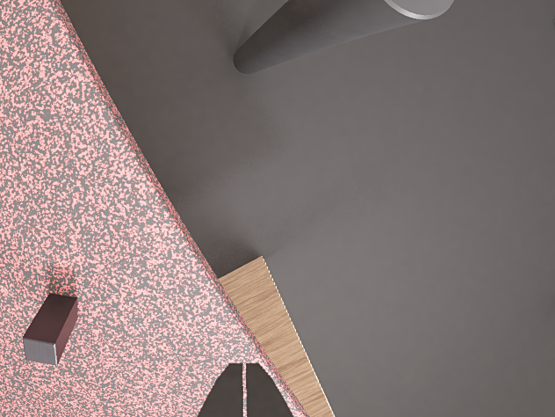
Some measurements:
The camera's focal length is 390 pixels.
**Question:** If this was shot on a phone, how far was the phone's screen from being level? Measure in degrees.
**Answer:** ~21°

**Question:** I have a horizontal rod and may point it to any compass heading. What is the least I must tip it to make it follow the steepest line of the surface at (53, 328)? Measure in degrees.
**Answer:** ~90°

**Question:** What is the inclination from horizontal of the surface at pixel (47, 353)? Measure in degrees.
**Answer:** ~0°

